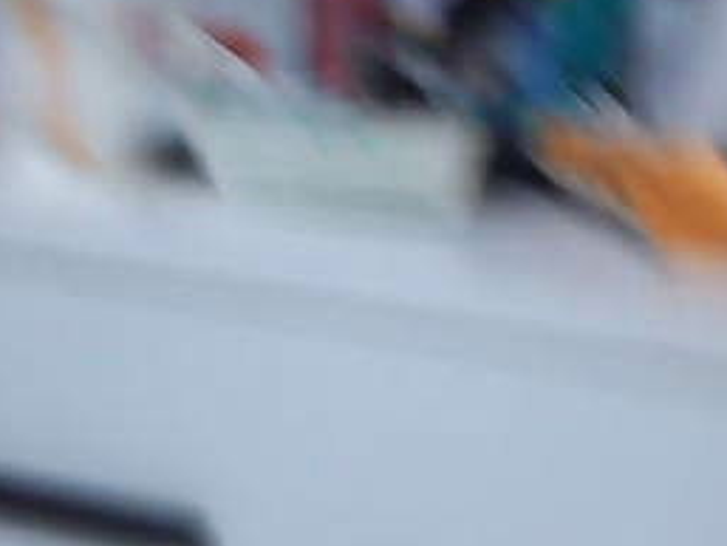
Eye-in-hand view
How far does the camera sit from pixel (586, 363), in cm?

44.5 cm.

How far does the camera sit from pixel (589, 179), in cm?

56.0 cm.

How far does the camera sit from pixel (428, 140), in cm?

54.6 cm.

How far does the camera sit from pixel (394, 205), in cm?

55.4 cm.

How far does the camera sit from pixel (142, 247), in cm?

49.6 cm.

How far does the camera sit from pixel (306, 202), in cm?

55.9 cm.

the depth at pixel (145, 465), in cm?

50.9 cm.

